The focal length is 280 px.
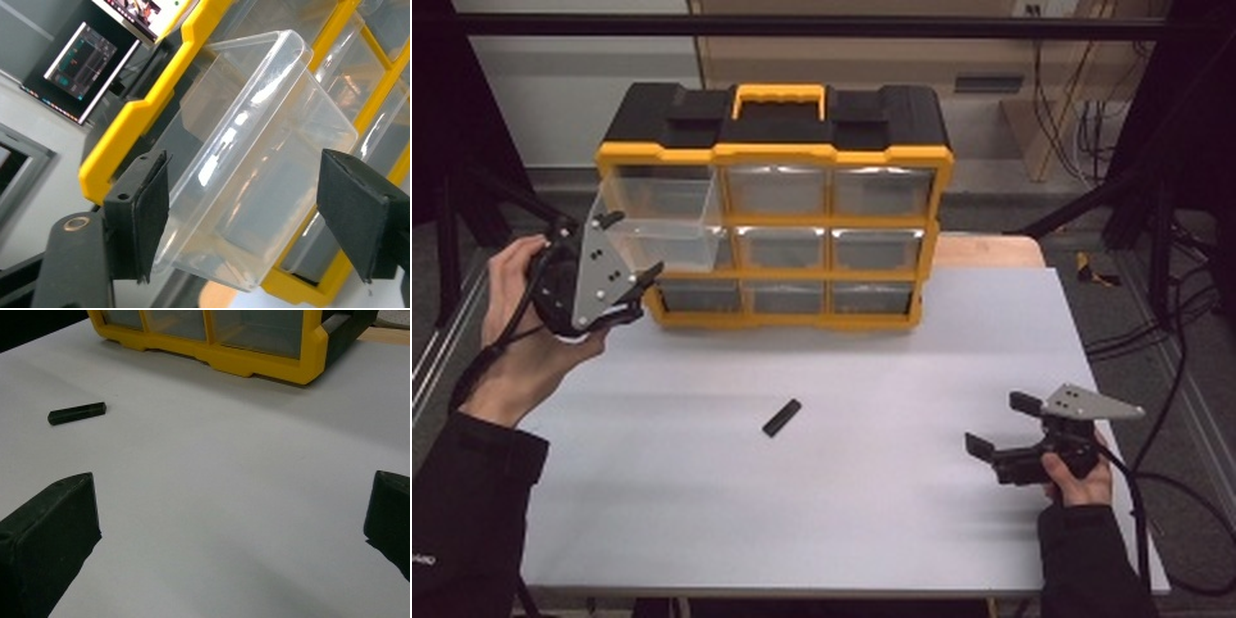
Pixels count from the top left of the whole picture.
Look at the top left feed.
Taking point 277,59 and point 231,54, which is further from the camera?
point 231,54

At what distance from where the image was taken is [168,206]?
111 mm

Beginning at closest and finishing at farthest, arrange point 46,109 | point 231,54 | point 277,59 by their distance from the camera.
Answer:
1. point 277,59
2. point 231,54
3. point 46,109

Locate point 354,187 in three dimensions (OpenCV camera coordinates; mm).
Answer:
(42, 9, 77)

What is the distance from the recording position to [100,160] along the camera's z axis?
185 mm

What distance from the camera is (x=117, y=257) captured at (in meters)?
0.072

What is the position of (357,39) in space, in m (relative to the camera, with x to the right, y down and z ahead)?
(0.145, -0.109, 0.257)

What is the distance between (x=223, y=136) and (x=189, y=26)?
11.3 cm

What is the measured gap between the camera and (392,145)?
1.033 ft

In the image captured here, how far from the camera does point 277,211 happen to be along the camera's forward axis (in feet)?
0.499

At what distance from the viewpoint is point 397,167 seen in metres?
0.318

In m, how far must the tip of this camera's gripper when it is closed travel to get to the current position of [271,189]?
0.043

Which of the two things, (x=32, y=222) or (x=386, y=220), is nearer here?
(x=386, y=220)

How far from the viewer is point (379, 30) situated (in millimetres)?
266

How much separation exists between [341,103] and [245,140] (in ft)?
0.667

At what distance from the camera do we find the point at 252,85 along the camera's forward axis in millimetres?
113

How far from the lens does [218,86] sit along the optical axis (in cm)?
18.5

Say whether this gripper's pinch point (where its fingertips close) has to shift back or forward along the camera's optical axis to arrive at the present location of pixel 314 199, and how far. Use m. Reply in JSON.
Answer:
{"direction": "forward", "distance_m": 0.045}

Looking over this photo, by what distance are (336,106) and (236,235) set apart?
86mm

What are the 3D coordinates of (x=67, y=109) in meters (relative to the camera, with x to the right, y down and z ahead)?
(-0.733, -0.236, 1.508)

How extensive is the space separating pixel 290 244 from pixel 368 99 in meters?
0.170

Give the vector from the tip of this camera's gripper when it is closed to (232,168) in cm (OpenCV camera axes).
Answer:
(-0.3, -0.2, 0.0)

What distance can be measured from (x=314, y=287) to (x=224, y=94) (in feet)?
0.849

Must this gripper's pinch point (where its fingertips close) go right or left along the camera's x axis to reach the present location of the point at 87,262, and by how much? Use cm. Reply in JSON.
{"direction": "left", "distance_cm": 3.7}

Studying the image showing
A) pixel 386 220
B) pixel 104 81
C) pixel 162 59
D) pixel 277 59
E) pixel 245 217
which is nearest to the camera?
pixel 386 220

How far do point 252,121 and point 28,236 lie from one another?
1.369 m
